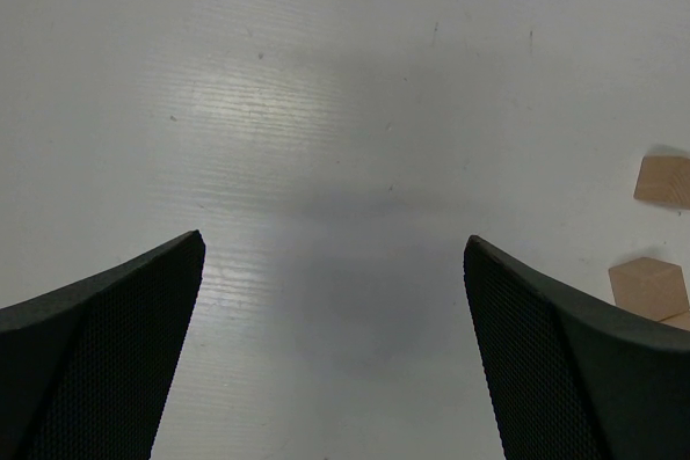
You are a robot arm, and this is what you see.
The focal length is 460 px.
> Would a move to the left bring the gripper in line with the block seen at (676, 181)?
No.
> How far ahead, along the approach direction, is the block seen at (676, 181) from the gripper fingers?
Looks like 10.3 centimeters.
